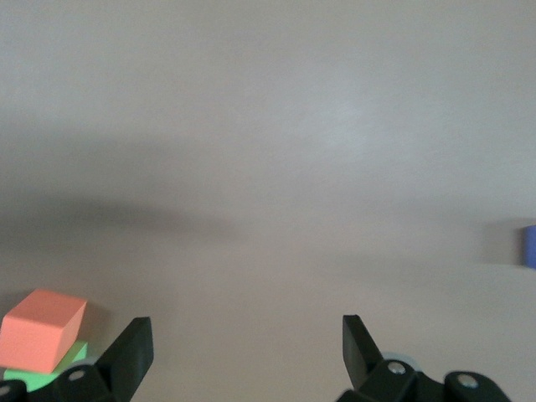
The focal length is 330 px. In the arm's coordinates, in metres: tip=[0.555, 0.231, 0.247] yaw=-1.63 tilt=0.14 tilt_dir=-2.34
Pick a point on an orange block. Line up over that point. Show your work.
Orange block: pixel (39, 328)
Where the gripper would land: (238, 209)
Gap right in the image ≈ -0.223 m
Gap up in the image ≈ -0.114 m
Image right, in the arm's axes = (cos(yaw), sin(yaw)) = (cos(-1.63), sin(-1.63)) = (-0.059, -0.998)
Image up, in the arm's axes = (-sin(yaw), cos(yaw)) = (0.998, -0.059)
Move = gap right × image right + gap up × image up = -0.223 × (-0.059, -0.998) + (-0.114) × (0.998, -0.059) = (-0.101, 0.229) m
New position = tip + move = (0.555, 0.231) + (-0.101, 0.229) = (0.454, 0.460) m
Distance to move = √((-0.101)² + 0.229²) = 0.250 m
Lined up to begin with (within 0.02 m)? 0.250 ≥ 0.02, so no
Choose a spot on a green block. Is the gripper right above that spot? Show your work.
Green block: pixel (36, 380)
Where the gripper would land: (238, 209)
Gap right in the image ≈ -0.235 m
Gap up in the image ≈ -0.178 m
Image right, in the arm's axes = (cos(yaw), sin(yaw)) = (cos(-1.63), sin(-1.63)) = (-0.059, -0.998)
Image up, in the arm's axes = (-sin(yaw), cos(yaw)) = (0.998, -0.059)
Move = gap right × image right + gap up × image up = -0.235 × (-0.059, -0.998) + (-0.178) × (0.998, -0.059) = (-0.164, 0.245) m
New position = tip + move = (0.555, 0.231) + (-0.164, 0.245) = (0.391, 0.476) m
Distance to move = √((-0.164)² + 0.245²) = 0.295 m
Lined up (within 0.02 m)? 0.295 ≥ 0.02, so no
